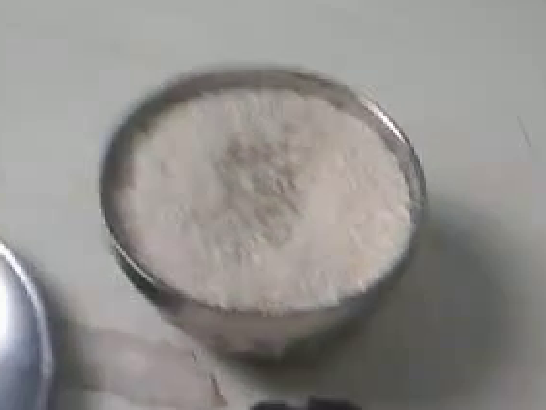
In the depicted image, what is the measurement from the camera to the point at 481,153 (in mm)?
511

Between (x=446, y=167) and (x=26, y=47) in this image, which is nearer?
(x=446, y=167)

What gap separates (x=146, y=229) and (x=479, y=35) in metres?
0.282

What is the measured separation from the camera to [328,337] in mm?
394

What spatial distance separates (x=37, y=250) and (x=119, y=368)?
0.077 m

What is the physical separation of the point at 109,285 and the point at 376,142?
0.139 m

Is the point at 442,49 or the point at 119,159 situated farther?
the point at 442,49

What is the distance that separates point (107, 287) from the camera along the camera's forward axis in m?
0.441

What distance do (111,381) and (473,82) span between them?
27.4cm

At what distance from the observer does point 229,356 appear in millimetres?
421

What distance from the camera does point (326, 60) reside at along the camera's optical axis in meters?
0.553

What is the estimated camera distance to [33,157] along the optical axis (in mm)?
491

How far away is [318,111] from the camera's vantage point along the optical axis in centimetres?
44.6

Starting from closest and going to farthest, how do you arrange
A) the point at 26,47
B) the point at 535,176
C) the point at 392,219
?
the point at 392,219 → the point at 535,176 → the point at 26,47

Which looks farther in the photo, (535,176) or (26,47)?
(26,47)

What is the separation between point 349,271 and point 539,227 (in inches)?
5.52

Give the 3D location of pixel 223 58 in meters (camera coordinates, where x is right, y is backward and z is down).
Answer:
(-0.028, -0.548, -0.084)

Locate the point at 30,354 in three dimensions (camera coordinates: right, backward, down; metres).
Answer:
(-0.101, -0.404, 0.063)

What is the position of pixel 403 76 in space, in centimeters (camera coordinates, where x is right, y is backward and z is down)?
(7.6, -54.9, -7.4)

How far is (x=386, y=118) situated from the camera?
1.405ft

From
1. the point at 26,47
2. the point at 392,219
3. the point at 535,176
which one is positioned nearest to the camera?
the point at 392,219

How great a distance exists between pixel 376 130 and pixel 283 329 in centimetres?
11.7

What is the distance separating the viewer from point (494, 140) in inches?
20.45
